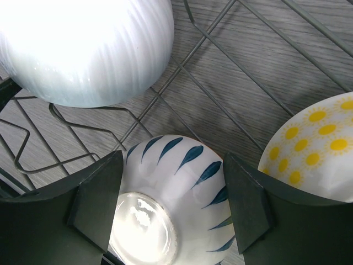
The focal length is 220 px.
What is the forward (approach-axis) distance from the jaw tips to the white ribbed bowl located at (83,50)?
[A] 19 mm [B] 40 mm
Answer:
[A] 19 mm
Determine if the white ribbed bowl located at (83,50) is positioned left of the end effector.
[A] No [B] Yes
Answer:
[B] Yes
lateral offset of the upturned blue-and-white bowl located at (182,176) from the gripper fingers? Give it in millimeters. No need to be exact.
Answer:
6 mm to the right.
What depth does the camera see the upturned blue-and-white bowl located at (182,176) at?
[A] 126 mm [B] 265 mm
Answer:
[A] 126 mm
